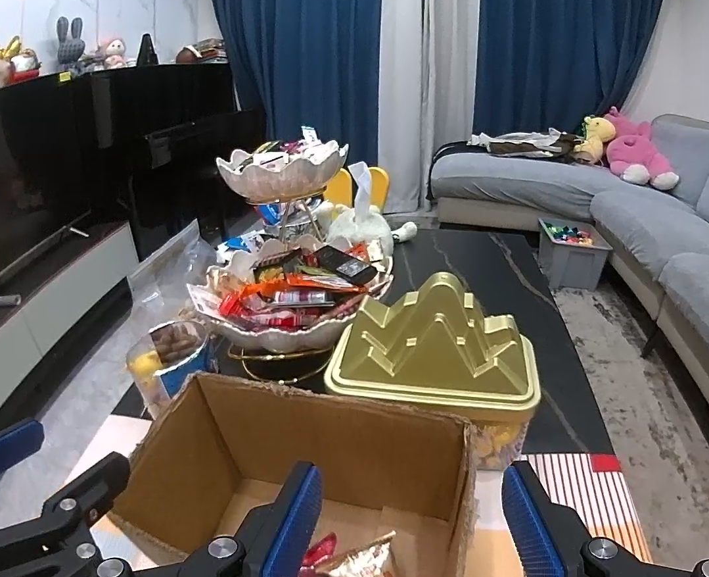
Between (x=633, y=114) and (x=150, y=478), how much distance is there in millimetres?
3027

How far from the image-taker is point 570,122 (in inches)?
86.97

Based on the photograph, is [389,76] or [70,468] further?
[389,76]

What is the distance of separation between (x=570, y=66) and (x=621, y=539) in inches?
105.21

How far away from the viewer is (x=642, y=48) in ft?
5.972

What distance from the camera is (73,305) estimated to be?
1.250m

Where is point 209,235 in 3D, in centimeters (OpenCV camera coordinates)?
(-86.6, -33.5, 231.9)

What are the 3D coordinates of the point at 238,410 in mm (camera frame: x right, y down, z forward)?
(-100, 99, 324)

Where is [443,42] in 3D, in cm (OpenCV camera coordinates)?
(48.0, -155.7, 215.2)

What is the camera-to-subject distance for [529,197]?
1.673 meters

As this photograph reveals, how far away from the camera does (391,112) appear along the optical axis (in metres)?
2.324

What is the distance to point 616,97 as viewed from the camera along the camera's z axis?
2030 millimetres

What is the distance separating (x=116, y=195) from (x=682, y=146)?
9.357 feet

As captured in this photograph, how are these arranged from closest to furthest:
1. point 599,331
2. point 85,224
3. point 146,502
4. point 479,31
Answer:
point 146,502, point 599,331, point 85,224, point 479,31

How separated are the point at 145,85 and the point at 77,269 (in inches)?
40.68

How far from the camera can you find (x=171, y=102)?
6.387 feet

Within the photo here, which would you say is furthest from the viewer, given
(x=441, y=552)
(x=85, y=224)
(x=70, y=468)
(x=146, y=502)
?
(x=85, y=224)

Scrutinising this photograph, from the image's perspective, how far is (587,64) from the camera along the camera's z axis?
1985 millimetres

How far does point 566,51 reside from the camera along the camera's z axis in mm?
1984

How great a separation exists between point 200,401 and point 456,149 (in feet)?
6.826

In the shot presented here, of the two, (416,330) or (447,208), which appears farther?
(447,208)

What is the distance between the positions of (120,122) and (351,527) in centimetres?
197.4

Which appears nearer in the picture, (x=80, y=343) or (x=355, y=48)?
(x=80, y=343)
